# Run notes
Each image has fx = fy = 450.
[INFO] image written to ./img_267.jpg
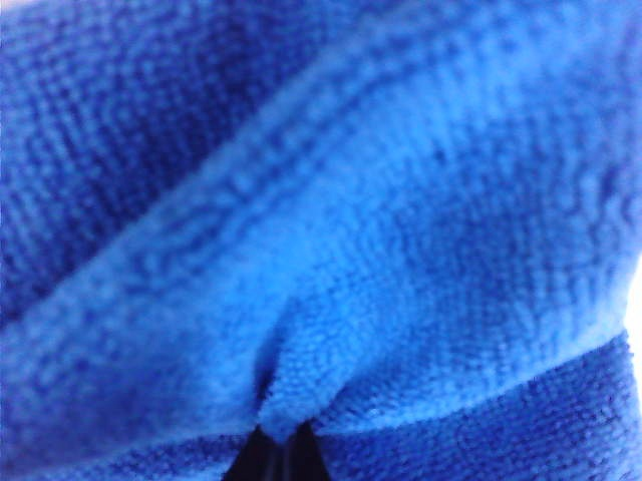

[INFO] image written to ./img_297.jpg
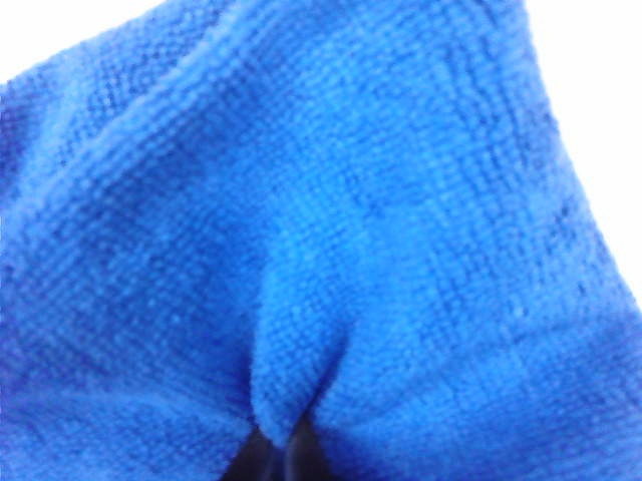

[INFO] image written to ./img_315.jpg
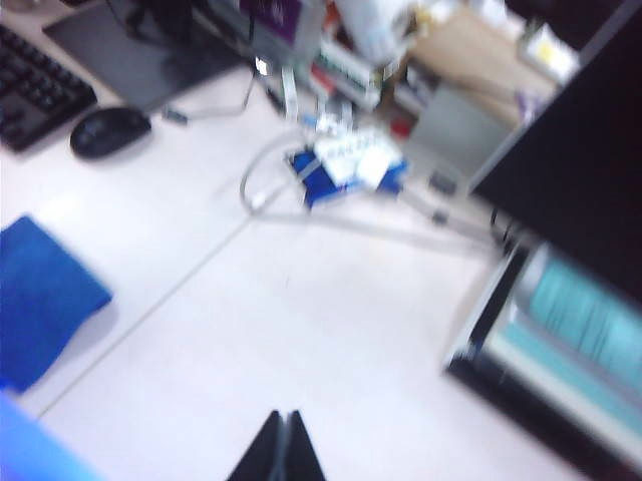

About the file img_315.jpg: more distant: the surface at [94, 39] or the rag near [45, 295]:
surface at [94, 39]
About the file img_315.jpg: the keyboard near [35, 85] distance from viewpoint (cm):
61.5
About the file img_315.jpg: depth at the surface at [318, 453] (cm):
51.2
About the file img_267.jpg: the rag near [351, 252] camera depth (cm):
7.9
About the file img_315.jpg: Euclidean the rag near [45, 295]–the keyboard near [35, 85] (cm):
30.3
